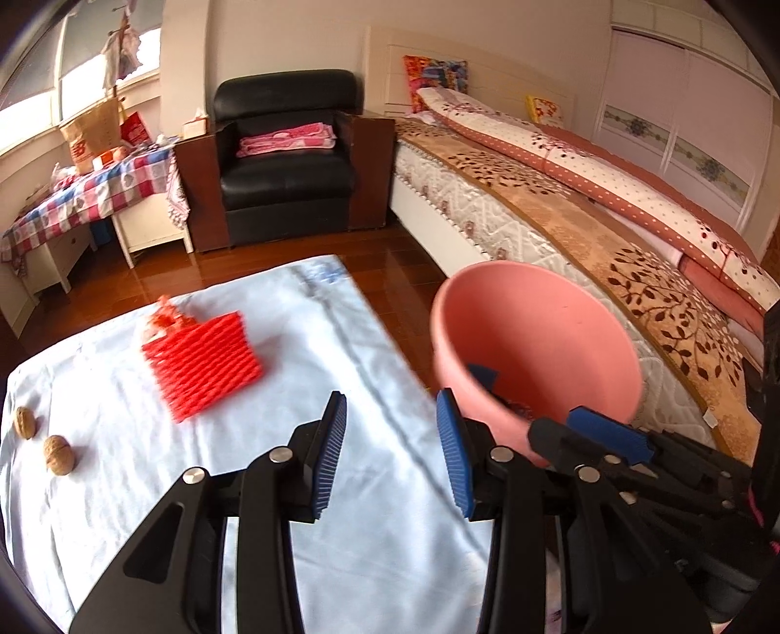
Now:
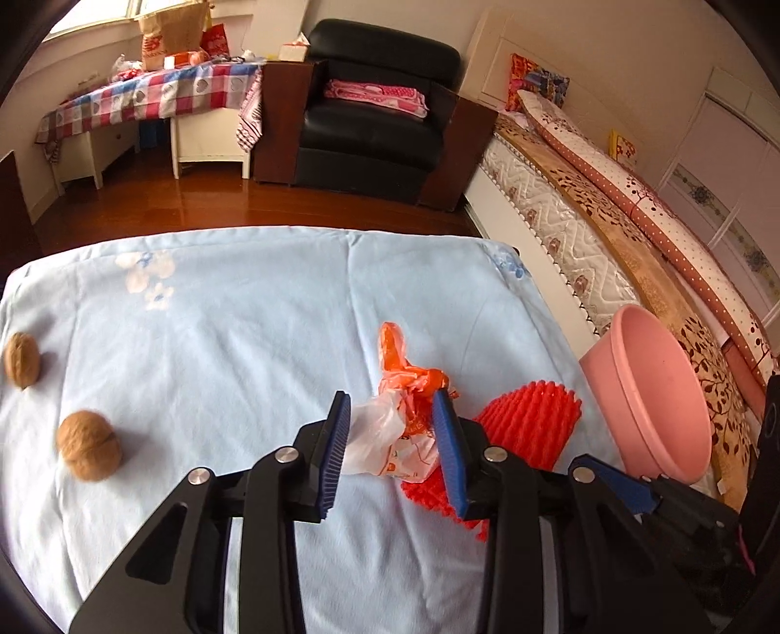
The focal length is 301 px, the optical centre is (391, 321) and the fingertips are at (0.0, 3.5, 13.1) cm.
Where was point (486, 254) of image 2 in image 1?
[296, 273]
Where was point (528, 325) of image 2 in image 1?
[325, 323]
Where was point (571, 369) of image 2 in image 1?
[372, 351]
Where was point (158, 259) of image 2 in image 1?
[86, 344]
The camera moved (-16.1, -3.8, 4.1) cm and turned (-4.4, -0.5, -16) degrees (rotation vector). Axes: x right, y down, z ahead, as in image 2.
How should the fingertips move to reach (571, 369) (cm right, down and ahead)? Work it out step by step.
Match in image 1: (372, 351)
Lens distortion: too large to triangulate
Depth ~ 21.1 cm
Right of the camera ~ 14.7 cm
Down from the camera ~ 3.9 cm
Offset = (right, down, depth) - fingertips = (14.7, 3.9, 21.1) - (0.0, 3.5, 13.1) = (14.7, 0.4, 8.0) cm
Is that point where the fingertips would close? no
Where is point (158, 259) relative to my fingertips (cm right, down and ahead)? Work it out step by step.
Match in image 1: (86, 344)
Lens distortion: too large to triangulate
Depth ~ 15.1 cm
Right of the camera ~ -15.4 cm
Down from the camera ~ -4.1 cm
Offset = (right, down, depth) - fingertips = (-15.4, -4.1, 15.1) - (0.0, 3.5, 13.1) = (-15.4, -7.6, 2.0) cm
Is that point where the fingertips would close? no
